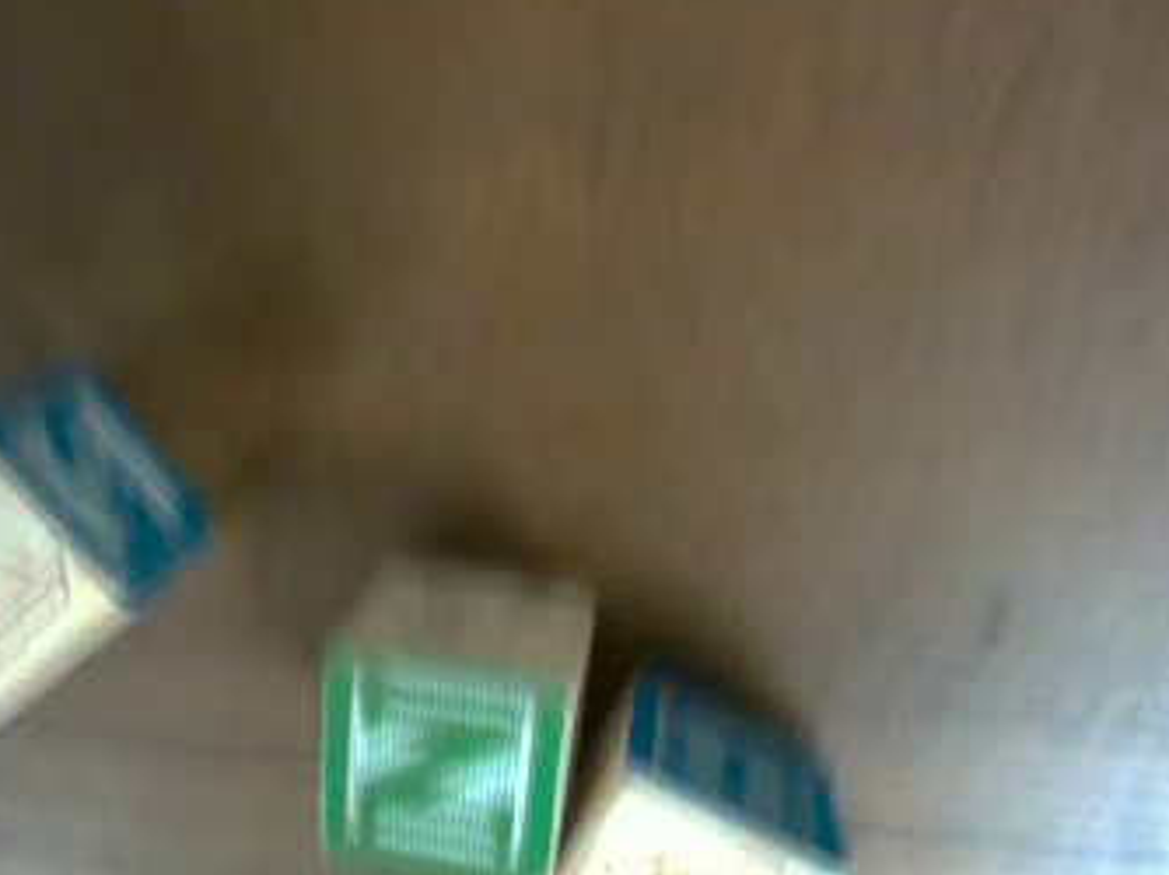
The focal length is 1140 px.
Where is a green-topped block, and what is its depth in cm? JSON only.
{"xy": [460, 645], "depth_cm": 14.1}
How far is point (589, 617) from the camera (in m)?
0.15
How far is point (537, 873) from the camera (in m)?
0.14
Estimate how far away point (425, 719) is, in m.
0.13
